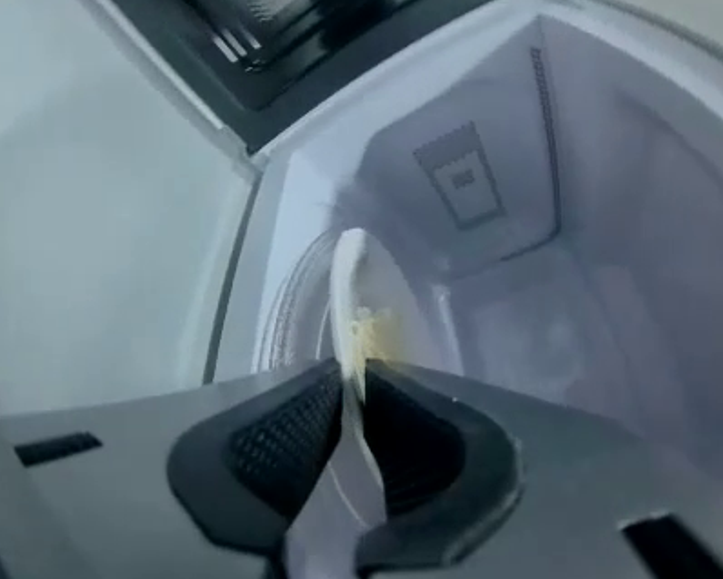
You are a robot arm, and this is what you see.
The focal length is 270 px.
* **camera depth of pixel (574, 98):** 0.110 m
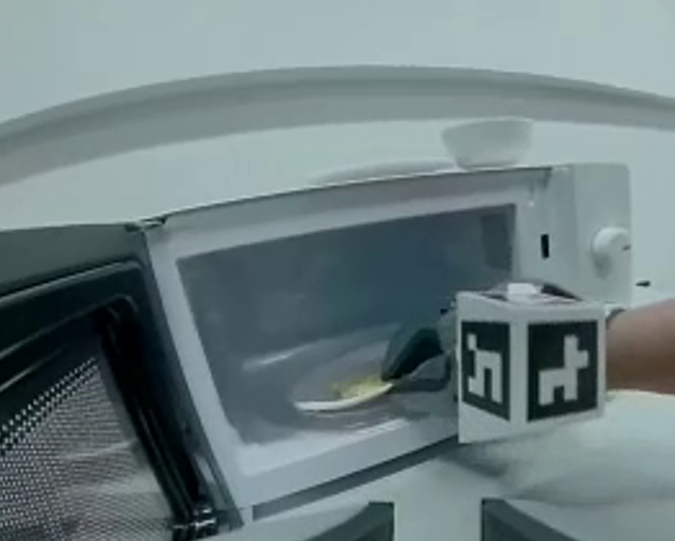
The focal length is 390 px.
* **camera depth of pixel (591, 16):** 1.415 m
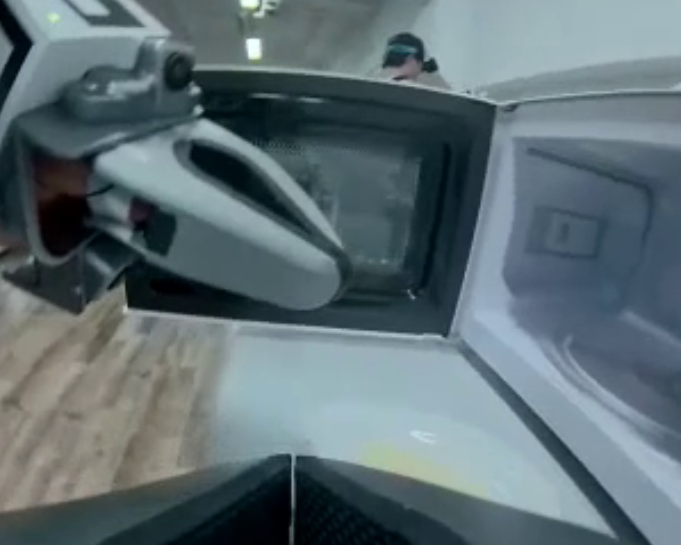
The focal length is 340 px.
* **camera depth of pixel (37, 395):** 1.058 m
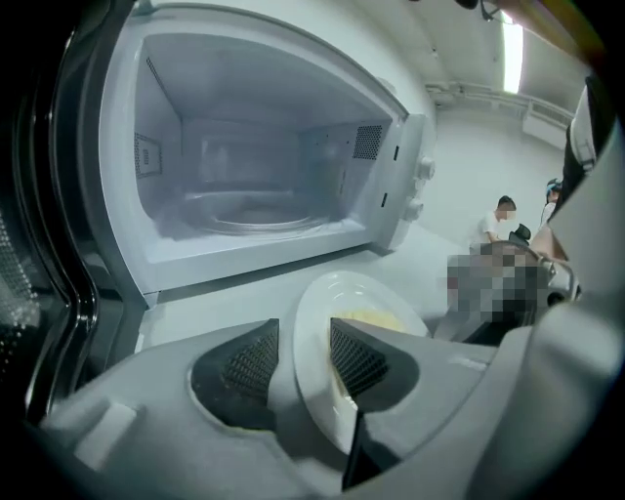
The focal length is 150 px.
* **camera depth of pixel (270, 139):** 0.314 m
